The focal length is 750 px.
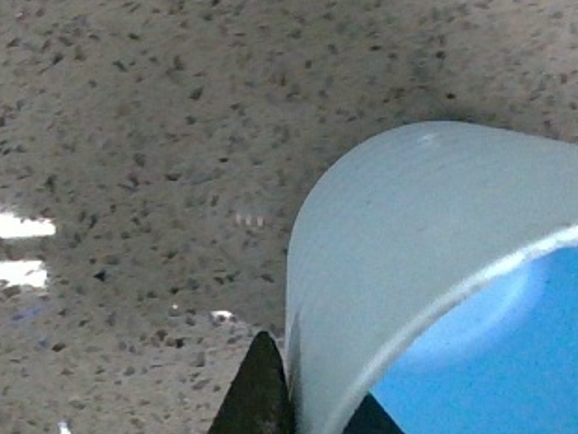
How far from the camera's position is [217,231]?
0.158 metres

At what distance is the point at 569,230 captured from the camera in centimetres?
7.0

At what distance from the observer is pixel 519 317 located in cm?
17.4

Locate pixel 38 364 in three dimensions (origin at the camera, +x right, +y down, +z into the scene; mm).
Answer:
(-53, 31, 153)

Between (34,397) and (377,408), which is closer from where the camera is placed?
(377,408)

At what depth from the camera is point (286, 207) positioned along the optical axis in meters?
0.161

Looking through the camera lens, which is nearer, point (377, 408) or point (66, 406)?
point (377, 408)

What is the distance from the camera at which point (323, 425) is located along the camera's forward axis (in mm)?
74

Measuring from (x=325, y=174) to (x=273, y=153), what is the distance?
0.012 m

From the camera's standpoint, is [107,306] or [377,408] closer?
[377,408]

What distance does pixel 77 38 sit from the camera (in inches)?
5.65

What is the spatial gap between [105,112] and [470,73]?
0.078 meters

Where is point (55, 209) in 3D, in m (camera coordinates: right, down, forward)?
(-0.048, -0.002, 0.148)

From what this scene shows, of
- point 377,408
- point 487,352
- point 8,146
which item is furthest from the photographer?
point 487,352

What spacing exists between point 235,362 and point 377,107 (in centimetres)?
6.3

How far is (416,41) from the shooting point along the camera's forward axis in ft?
0.527

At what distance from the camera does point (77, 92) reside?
0.145 meters

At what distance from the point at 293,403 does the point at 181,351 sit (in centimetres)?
8.0

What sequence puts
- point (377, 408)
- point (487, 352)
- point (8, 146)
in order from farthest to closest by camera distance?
point (487, 352)
point (8, 146)
point (377, 408)

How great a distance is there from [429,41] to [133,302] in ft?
0.274

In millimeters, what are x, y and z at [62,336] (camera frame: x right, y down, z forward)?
(-48, 25, 154)

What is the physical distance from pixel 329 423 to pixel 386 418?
0.012m

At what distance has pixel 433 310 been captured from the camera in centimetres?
7.2
